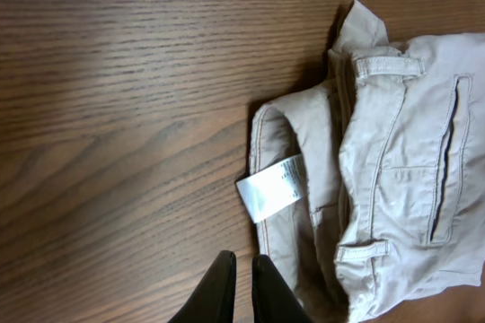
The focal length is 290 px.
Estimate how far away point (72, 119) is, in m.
0.172
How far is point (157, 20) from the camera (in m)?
0.179
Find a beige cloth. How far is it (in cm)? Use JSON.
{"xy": [385, 236], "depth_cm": 21.8}
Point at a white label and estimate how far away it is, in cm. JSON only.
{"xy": [272, 188], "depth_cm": 22.7}
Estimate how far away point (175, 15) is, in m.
0.183
